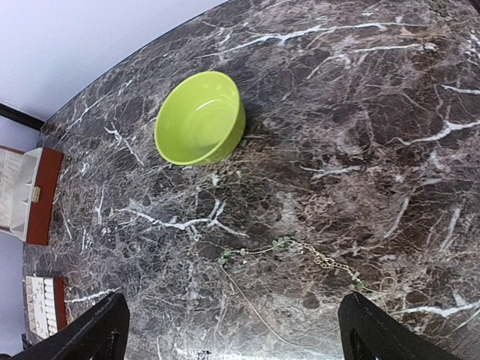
[request] Lining up with the bowl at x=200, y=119 — what's the left/right and up/down move for the gripper?
(A) 4.2cm to the right; 2.1cm down (B) 4.2cm to the left; 2.1cm up (C) 4.2cm to the left; 2.1cm down (D) 4.2cm to the right; 2.1cm up
[reply] B
[request] Give the along-axis distance from the fingertip plane to the bowl.
(A) 52.2cm (B) 25.3cm (C) 12.2cm
[reply] B
